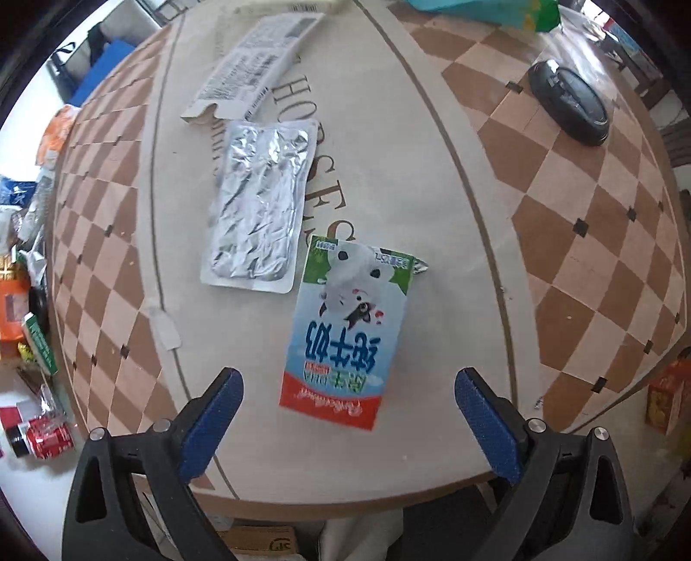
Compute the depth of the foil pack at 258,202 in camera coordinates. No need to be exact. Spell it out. Seventeen centimetres
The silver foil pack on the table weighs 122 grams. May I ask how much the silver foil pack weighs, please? The silver foil pack weighs 122 grams.
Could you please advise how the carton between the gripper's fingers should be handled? Please grip it gently by its sides so that it isn't crushed and any contents don't leak.
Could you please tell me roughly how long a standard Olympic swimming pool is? 50 metres.
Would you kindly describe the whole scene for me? A two-fingered gripper with blue pads is positioned over a table with a pale central band and brown checkered sides. Several items lie on the table, including a colourful carton with a cow picture, a silver foil pack and a dark oval object. More assorted items are visible around the edges of the view.
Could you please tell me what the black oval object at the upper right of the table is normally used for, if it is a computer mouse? If it is a computer mouse, it is normally used to move a pointer and click on items on a screen.
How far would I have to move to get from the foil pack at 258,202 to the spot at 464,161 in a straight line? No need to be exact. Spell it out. Fourteen centimetres
